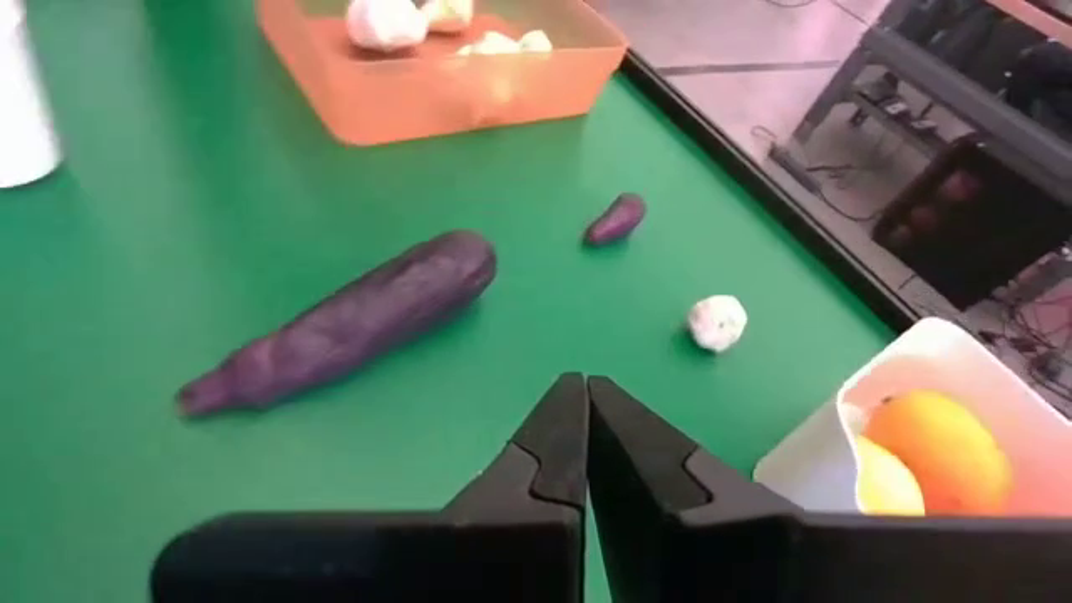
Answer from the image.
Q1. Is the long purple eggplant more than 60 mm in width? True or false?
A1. false

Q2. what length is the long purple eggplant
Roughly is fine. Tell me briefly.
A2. Probably 160 mm.

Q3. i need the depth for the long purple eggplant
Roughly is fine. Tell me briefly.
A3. Maybe 245 mm.

